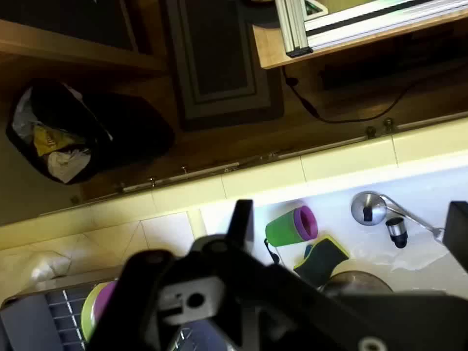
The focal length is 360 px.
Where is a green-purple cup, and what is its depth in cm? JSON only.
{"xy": [292, 226], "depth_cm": 75.2}
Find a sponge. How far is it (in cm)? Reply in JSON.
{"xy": [321, 261], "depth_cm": 81.0}
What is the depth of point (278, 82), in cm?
149.0
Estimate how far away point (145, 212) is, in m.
0.718
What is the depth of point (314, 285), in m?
0.824
